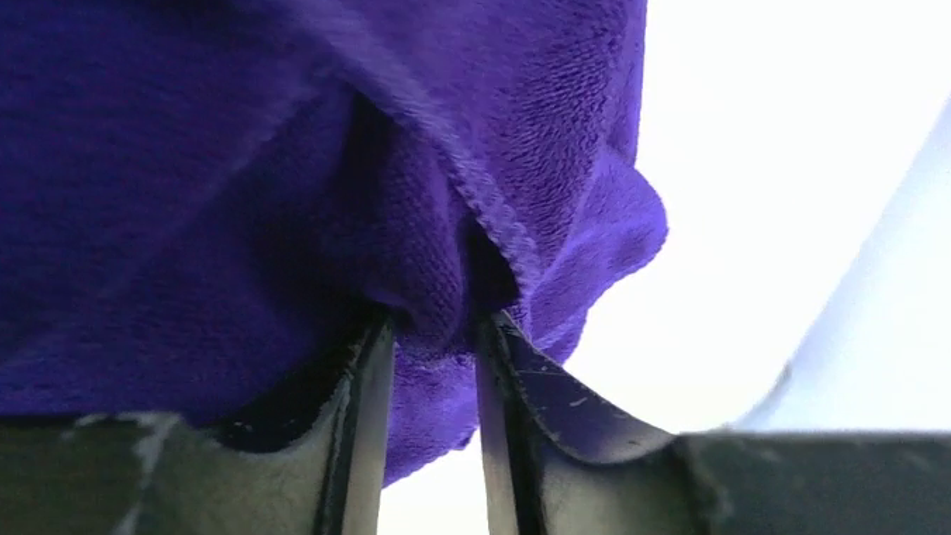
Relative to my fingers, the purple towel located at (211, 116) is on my left.
